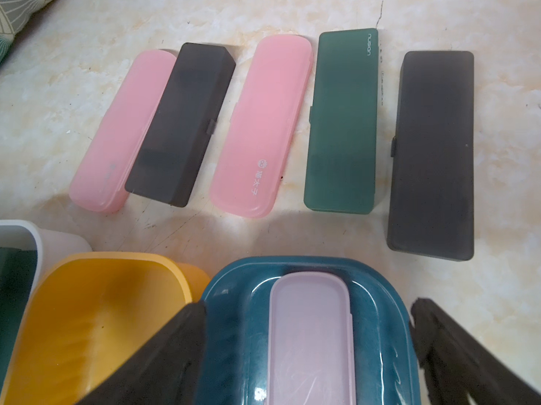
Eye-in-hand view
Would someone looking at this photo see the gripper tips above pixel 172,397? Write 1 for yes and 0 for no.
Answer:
1.
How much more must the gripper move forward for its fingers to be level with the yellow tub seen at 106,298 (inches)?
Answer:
5.3 inches forward.
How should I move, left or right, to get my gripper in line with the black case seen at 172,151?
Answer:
I'd say left.
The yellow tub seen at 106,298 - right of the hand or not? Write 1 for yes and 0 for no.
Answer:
0
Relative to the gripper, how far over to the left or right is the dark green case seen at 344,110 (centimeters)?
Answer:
Probably 3.7 centimeters right.
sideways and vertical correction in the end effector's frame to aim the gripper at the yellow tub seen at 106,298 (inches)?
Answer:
Shift 9.2 inches left and 6.0 inches down.
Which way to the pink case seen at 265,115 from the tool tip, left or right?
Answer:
Left.
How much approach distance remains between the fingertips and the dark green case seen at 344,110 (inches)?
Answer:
Around 8.6 inches to go.
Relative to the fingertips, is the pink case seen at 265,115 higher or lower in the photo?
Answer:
In the photo, the pink case seen at 265,115 appears higher than the fingertips.
